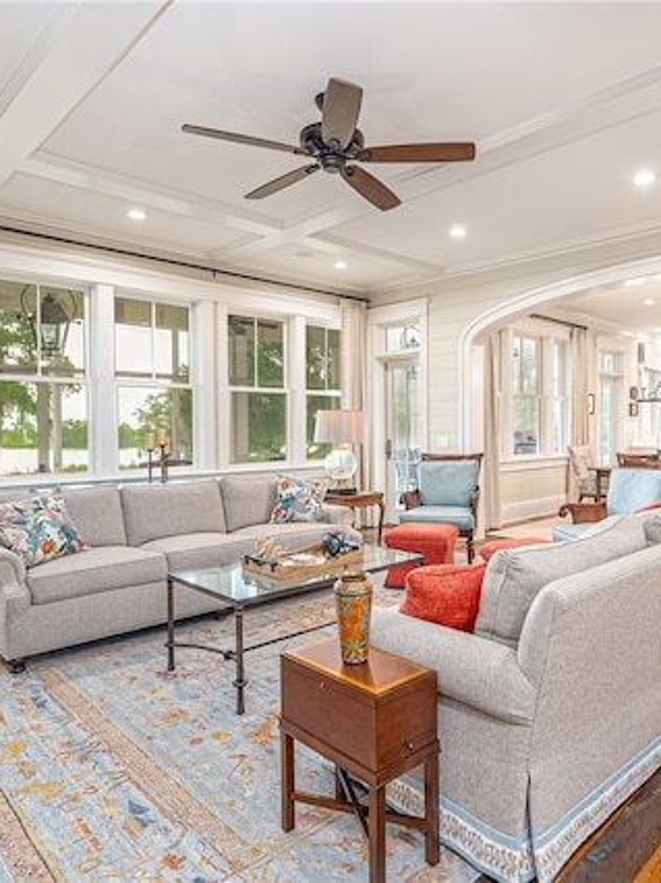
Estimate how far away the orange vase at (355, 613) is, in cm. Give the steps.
Edges: (353, 571), (353, 665)
True size ≈ 28.3 cm
Size in the image = 665 - 571 = 94 px
Focal length ≈ 610 px
Distance from the camera = focal length * true size / size in the image = 610 * 28.3 / 94 = 183.6 cm
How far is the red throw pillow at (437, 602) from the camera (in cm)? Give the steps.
Edges: (400, 603), (480, 603)
True size ≈ 26.2 cm
Size in the image = 480 - 400 = 80 px
Distance from the camera = focal length * true size / size in the image = 610 * 26.2 / 80 = 199.8 cm
